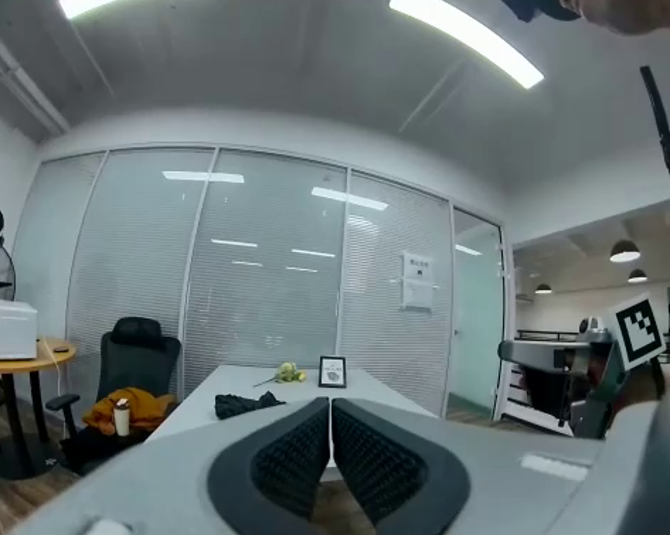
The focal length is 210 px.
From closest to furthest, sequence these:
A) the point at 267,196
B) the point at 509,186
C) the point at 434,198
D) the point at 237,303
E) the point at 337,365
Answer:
the point at 337,365 < the point at 237,303 < the point at 267,196 < the point at 434,198 < the point at 509,186

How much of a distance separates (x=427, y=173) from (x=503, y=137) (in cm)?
124.3

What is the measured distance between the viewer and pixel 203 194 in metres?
1.452

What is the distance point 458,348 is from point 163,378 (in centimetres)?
248.0

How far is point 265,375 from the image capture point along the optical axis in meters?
1.142

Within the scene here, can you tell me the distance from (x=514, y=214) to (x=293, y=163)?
9.133ft

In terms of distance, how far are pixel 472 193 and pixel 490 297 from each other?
126.4 cm

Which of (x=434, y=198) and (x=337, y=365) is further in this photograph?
(x=434, y=198)

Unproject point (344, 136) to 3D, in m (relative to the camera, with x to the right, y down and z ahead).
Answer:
(0.098, -1.264, 1.933)

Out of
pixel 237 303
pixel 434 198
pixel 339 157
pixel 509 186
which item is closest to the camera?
pixel 237 303

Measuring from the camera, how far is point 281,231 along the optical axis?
5.129 ft

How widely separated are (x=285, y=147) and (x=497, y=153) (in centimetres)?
274.1

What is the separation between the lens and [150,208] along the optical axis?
132.1 centimetres

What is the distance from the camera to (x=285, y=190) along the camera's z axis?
164.1 cm

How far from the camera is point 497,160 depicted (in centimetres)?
248.6

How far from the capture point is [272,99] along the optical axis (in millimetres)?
1811

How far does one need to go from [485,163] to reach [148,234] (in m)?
3.835

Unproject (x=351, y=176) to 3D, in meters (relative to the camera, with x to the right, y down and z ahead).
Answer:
(0.150, -0.810, 1.847)

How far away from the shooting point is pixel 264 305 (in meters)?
1.423

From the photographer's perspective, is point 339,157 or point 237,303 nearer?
point 237,303

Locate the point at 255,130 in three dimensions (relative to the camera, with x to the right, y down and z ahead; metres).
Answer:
(-0.683, -1.225, 1.697)

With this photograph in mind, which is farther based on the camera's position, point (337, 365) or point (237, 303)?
point (237, 303)

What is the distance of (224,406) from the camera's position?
22.73 inches
